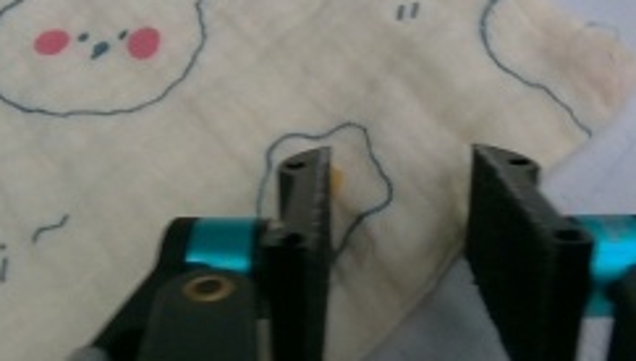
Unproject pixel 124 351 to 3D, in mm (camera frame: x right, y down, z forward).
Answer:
(-23, 20, 69)

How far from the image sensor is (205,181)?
0.119 meters

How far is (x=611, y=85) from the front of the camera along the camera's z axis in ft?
0.389

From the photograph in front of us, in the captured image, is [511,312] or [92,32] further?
[92,32]

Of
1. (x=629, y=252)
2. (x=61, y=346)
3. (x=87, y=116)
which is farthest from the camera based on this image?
(x=87, y=116)

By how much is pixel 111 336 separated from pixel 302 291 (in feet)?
0.076

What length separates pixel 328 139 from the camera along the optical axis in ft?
0.395

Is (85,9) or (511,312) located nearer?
(511,312)

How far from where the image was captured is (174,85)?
0.426 feet

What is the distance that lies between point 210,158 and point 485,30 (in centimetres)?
6.8

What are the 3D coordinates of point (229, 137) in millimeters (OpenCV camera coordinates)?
(-19, -9, 123)

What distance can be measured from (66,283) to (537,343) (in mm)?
88

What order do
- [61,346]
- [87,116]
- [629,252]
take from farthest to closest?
[87,116], [61,346], [629,252]

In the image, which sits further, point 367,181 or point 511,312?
point 367,181

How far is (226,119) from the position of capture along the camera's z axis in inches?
4.91

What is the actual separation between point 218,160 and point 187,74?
24mm

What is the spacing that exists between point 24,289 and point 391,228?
0.239 feet

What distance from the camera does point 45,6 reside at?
0.143m

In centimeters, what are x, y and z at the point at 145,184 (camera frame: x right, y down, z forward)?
(-3.6, 0.1, 12.0)

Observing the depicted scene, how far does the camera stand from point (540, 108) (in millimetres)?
118

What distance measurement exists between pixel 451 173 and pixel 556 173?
0.021 meters

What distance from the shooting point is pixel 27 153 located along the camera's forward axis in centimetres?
12.6

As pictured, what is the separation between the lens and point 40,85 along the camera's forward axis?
0.134m
